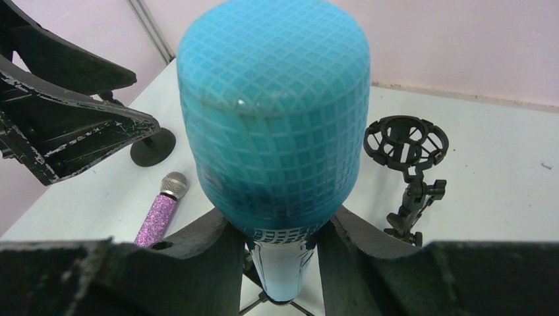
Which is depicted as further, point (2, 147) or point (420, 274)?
point (2, 147)

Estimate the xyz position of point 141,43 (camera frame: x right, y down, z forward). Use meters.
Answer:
(-0.428, -0.352, 0.856)

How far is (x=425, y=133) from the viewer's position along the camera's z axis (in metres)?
0.32

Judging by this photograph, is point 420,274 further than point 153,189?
No

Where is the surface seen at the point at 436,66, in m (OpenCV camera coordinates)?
(0.322, -0.193, 0.586)

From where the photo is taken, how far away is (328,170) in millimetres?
69

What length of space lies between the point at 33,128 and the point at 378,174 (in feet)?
1.58

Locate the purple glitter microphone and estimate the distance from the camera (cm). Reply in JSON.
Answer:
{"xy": [158, 213], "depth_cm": 52.2}

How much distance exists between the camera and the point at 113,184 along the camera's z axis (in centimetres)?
63.5

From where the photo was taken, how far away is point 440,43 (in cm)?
54.5

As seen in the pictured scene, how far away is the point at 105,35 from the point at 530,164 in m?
1.00

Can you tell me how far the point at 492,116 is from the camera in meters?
0.55

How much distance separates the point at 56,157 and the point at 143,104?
664 millimetres

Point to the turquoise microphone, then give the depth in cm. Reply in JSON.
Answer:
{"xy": [273, 118], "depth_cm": 5.5}

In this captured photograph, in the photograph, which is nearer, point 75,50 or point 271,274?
point 271,274

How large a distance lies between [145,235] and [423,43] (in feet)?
2.10

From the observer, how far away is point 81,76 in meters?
0.26

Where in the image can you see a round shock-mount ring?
[406,141]

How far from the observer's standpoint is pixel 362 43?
6.2cm

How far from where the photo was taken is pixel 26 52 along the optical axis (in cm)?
23.2
